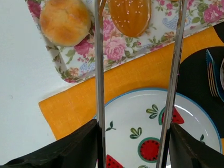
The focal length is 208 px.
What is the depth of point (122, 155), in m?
0.32
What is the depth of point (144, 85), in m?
0.30
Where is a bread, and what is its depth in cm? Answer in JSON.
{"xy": [128, 3], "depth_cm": 24.8}
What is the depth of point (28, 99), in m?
0.32
